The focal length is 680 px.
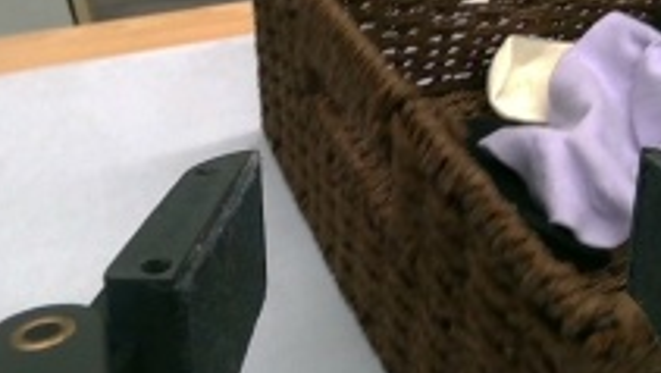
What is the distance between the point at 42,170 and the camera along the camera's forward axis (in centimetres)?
35.0

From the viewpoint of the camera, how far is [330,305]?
282mm

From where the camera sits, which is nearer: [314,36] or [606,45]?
[314,36]

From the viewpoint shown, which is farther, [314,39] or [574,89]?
[574,89]

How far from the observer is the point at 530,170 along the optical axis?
306 millimetres

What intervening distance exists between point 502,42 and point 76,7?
124.2cm

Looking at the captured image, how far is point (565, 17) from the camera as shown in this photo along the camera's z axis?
1.317 feet

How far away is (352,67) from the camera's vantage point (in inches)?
8.70

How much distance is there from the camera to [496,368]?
0.563ft

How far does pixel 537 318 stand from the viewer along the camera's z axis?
0.476 feet

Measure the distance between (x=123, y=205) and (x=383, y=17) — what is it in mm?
165

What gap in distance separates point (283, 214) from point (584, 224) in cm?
13.6

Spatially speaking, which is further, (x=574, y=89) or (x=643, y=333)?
(x=574, y=89)

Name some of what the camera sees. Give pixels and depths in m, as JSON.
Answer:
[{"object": "basket", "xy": [402, 239], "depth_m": 0.212}, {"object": "lilac cloth", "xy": [656, 105], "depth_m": 0.322}]

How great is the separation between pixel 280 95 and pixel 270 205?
5.3 cm

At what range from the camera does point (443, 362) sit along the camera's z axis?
205mm

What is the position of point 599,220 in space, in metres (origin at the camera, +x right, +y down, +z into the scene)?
(0.114, 0.015, 0.281)

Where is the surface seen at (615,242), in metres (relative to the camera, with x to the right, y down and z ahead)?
(0.120, 0.024, 0.278)
